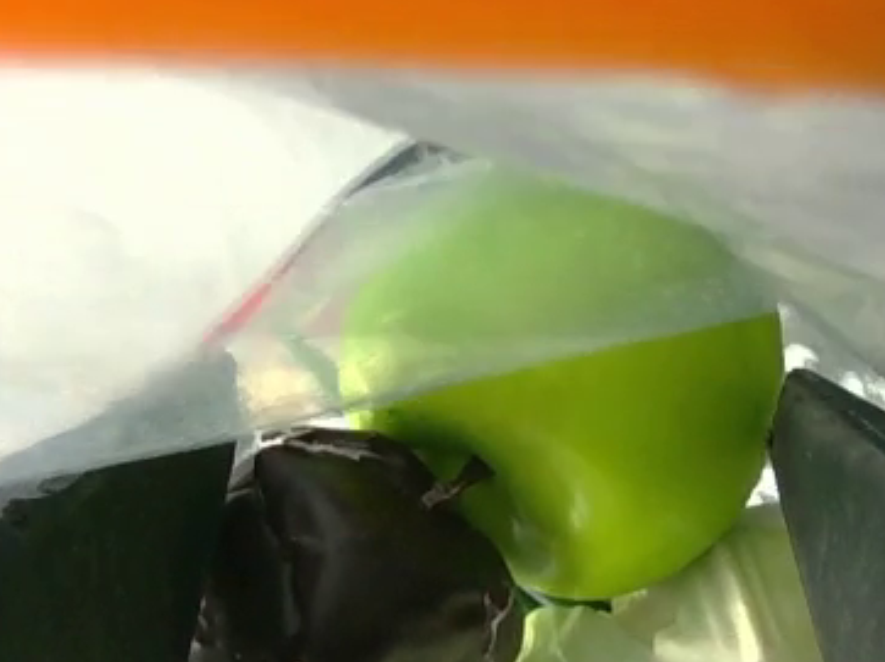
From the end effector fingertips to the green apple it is one inch.
